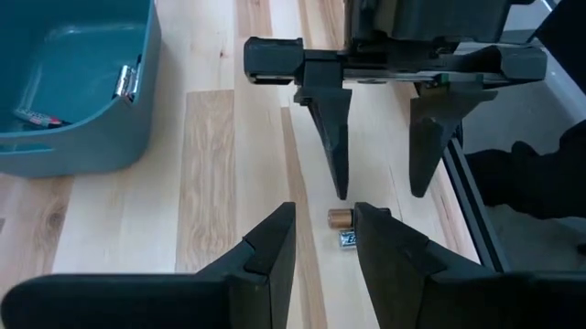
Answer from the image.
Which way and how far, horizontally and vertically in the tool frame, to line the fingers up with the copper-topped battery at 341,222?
Move the gripper 2.5 cm to the right and 6.4 cm down.
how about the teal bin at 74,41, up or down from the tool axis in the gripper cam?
Up.
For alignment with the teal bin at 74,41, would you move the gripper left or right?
Left.
